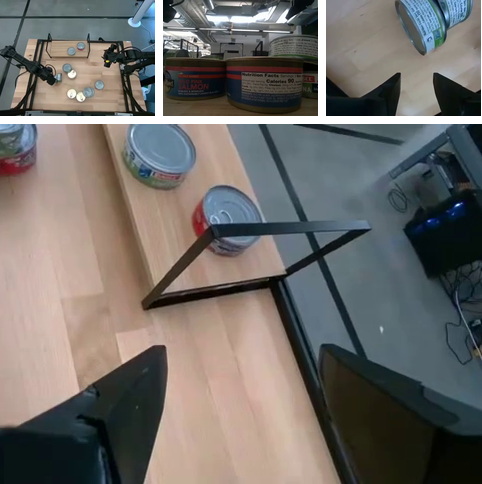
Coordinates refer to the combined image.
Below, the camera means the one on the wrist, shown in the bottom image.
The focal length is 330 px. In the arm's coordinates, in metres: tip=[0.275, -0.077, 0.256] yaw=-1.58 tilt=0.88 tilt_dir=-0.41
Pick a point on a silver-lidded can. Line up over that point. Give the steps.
Silver-lidded can: pixel (159, 152)
Going straight down, the gripper lands at: (106, 421)
Gap right in the picture ≈ 0.008 m
Gap up in the picture ≈ 0.290 m
Picture right, in the arm's axes = (cos(yaw), sin(yaw)) = (cos(-1.58), sin(-1.58)) = (-0.009, -1.000)
Picture up, in the arm's axes = (-sin(yaw), cos(yaw)) = (1.000, -0.009)
Move = gap right × picture right + gap up × picture up = 0.008 × (-0.009, -1.000) + 0.290 × (1.000, -0.009) = (0.290, -0.011) m
New position = tip + move = (0.275, -0.077) + (0.290, -0.011) = (0.565, -0.088) m
Length of the move = √(0.290² + (-0.011)²) = 0.290 m
Already lined up (within 0.02 m)? 0.290 ≥ 0.02, so no
